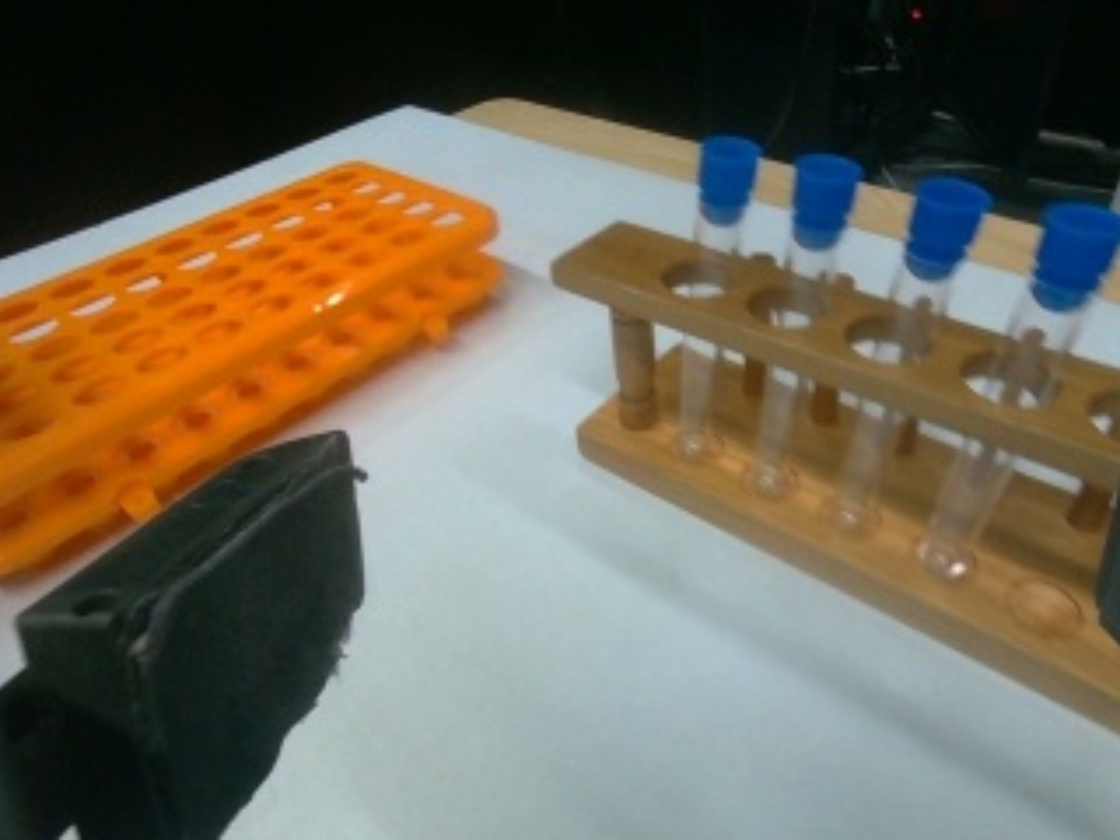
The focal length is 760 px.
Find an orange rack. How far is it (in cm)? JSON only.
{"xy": [138, 365], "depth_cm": 27.7}
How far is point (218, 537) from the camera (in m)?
0.07
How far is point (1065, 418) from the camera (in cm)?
17.1
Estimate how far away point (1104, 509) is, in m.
0.23
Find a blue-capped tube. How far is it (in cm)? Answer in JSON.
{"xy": [1086, 232], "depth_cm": 15.4}
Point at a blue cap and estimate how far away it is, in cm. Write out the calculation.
Location: (729, 155)
Edges: (729, 138), (729, 222)
Size in pixels = 222 - 138 = 84 px
Actual size ≈ 2.3 cm
Distance = focal length × actual size / size in pixels = 760 × 2.3 / 84 = 20.8 cm
